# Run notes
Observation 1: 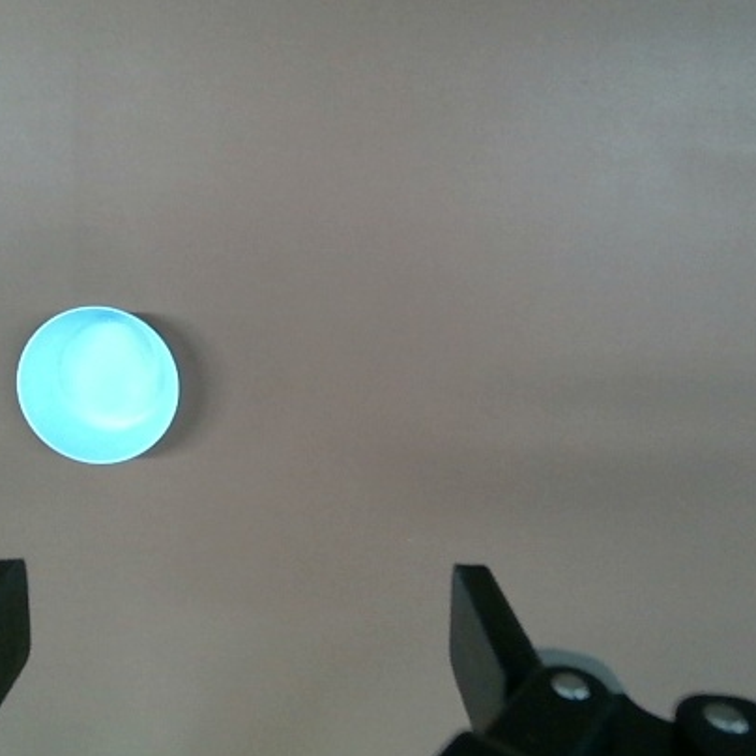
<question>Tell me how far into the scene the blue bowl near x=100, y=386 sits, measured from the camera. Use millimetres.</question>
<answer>About 576 mm</answer>
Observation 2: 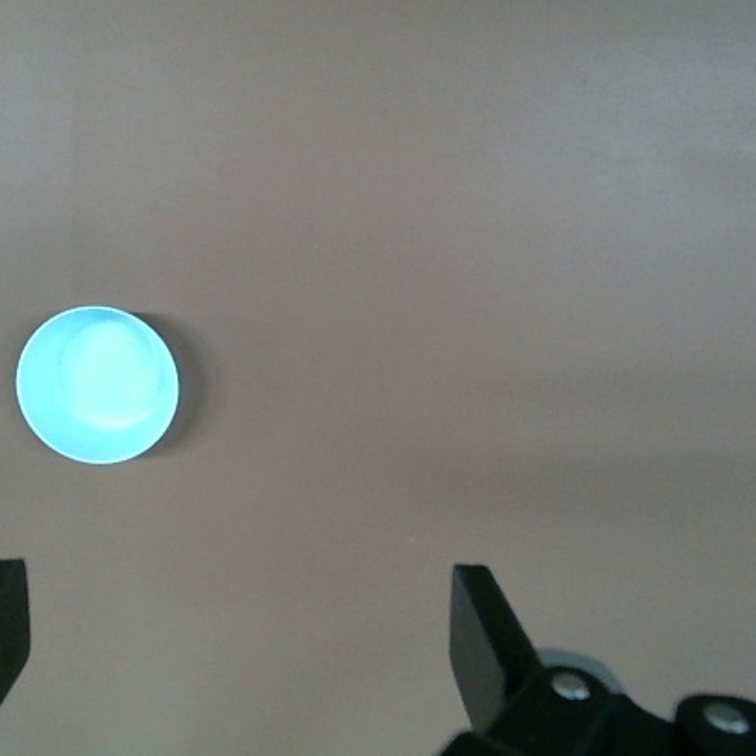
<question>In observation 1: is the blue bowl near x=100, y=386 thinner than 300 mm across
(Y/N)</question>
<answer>Y</answer>
